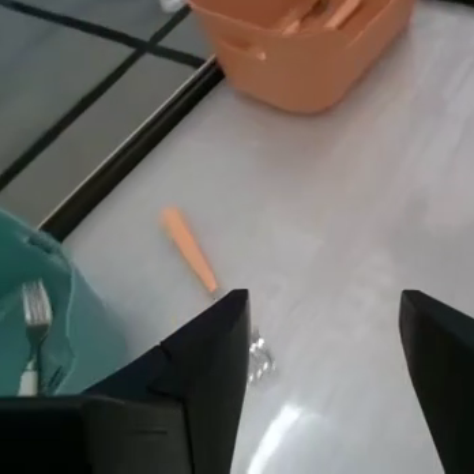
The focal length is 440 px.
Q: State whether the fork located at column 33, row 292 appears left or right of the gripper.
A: left
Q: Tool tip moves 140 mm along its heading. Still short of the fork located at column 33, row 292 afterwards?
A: yes
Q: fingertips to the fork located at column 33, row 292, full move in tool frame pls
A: left 250 mm, down 139 mm, forward 275 mm
